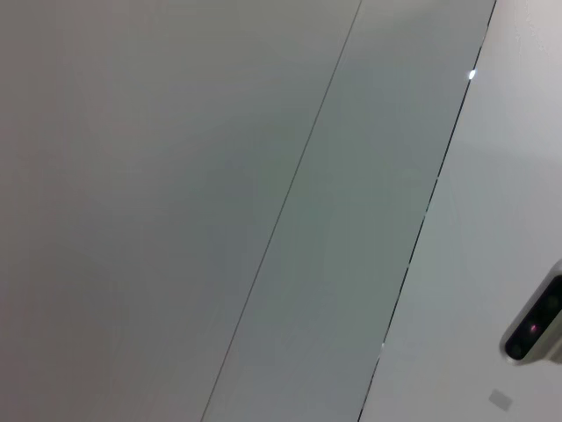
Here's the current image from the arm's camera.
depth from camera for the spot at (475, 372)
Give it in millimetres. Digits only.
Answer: 835
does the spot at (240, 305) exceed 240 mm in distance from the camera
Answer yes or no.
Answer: yes
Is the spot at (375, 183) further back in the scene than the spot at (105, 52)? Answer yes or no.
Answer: yes
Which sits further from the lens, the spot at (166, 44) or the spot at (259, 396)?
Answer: spot at (259, 396)
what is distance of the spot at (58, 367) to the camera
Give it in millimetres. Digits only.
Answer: 443
